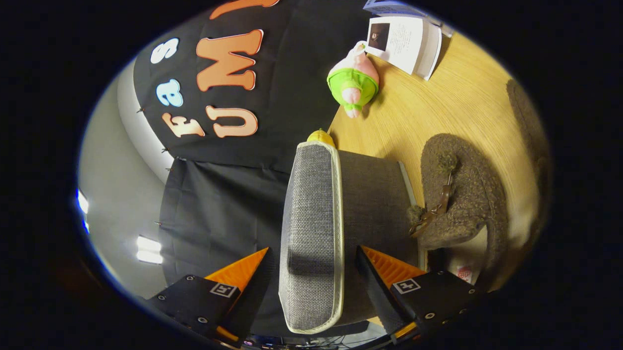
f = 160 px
point column 217, row 185 depth value ... 107.3 centimetres
point column 311, row 116 vs point column 217, row 279 farther ... point column 311, row 116
camera distance difference point column 185, row 234 vs point column 202, row 83 ... 36.0 centimetres
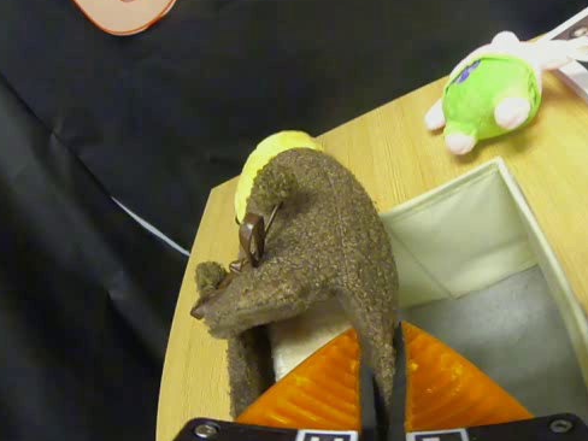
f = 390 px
point column 568, row 330 depth value ... 24.8 centimetres
point column 181, row 382 vs point column 277, row 398 farther ... point column 181, row 382
